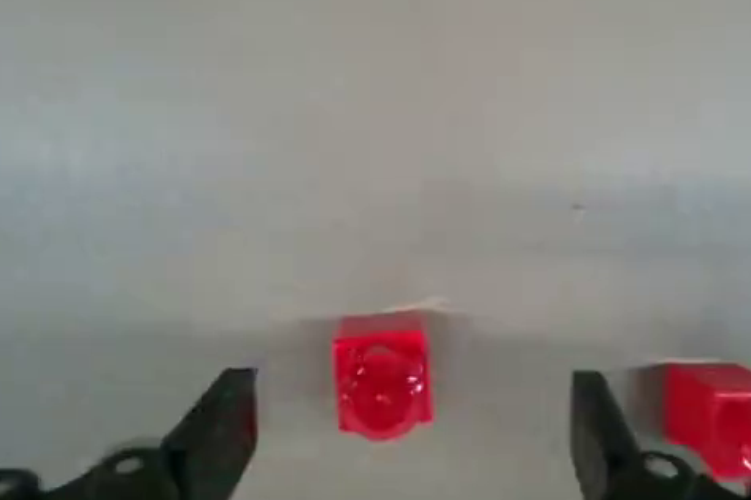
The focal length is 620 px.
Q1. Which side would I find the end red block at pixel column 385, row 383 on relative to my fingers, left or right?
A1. left

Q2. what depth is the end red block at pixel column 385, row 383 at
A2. about 195 mm

